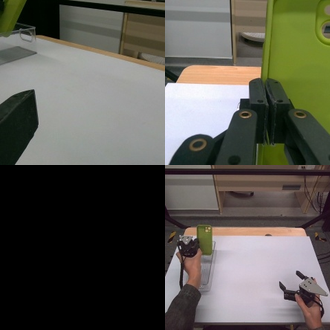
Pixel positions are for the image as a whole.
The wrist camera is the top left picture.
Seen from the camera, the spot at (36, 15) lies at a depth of 1463 mm.
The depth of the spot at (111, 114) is 249 mm.
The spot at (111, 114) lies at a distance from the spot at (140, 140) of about 60 mm.
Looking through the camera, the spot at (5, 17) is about 408 mm away.
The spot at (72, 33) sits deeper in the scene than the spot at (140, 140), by 1587 mm.
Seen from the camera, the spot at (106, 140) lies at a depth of 205 mm.
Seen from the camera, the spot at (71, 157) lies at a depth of 186 mm.
